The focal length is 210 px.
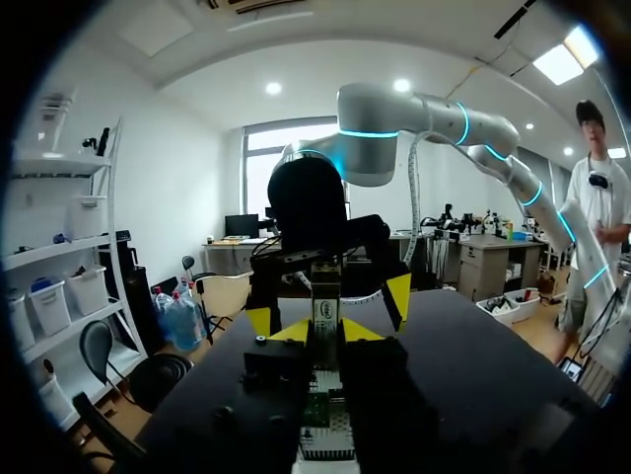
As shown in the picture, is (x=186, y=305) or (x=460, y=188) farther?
(x=460, y=188)

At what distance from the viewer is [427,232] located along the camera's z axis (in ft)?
8.105

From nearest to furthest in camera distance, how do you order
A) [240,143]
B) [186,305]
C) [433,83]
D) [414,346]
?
1. [414,346]
2. [186,305]
3. [433,83]
4. [240,143]

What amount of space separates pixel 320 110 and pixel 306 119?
1.210 feet

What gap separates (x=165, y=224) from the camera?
1.819m

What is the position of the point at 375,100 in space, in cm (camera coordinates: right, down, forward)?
(6.8, -19.2, 22.9)

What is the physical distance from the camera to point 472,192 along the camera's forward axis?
8.393 ft

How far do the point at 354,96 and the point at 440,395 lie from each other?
0.451 metres

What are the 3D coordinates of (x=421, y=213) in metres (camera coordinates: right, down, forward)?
(1.451, -0.418, 2.862)

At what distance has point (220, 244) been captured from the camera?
241.4 cm

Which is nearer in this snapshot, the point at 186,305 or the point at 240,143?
the point at 186,305

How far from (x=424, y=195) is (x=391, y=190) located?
525mm

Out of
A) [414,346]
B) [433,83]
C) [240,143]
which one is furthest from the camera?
[240,143]

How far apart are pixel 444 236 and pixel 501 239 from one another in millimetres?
769

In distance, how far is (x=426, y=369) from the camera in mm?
279

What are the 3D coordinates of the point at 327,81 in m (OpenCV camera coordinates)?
(0.033, -1.816, 1.844)

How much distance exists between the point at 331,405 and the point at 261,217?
10.846 ft

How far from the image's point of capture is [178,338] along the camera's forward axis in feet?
4.122

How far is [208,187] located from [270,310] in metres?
3.123

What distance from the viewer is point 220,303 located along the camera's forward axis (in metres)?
1.256

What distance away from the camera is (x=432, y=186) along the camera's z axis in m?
2.785

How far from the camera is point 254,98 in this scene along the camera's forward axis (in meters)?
2.069

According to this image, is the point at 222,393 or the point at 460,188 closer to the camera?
the point at 222,393
